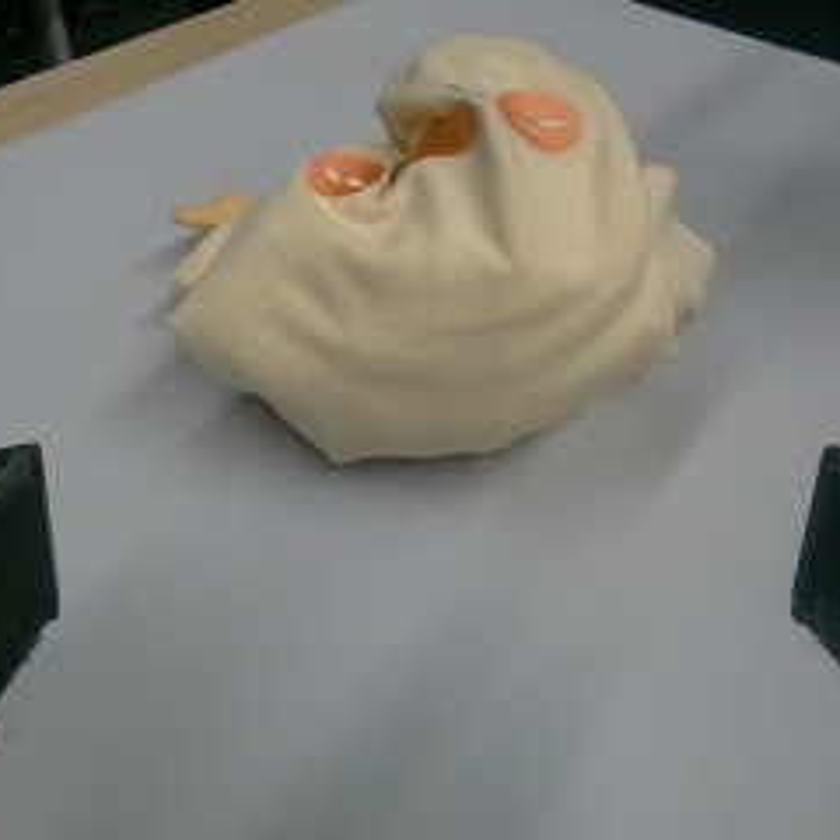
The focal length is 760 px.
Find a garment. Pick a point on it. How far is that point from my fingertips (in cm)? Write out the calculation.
Where the fingertips would meet: pixel (421, 470), depth ≈ 11.4 cm
Garment: pixel (439, 285), depth ≈ 21.3 cm
Forward = object depth − fingertip depth = 21.3 − 11.4 = 9.9 cm
Right of the fingertips ≈ 1.3 cm
Down from the fingertips ≈ -4.5 cm
Total distance = √(forward² + right² + down²) = √(9.9² + 1.3² + (-4.5)²) = 11.0 cm
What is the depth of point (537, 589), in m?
0.229
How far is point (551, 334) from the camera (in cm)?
21.4
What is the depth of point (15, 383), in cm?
27.5
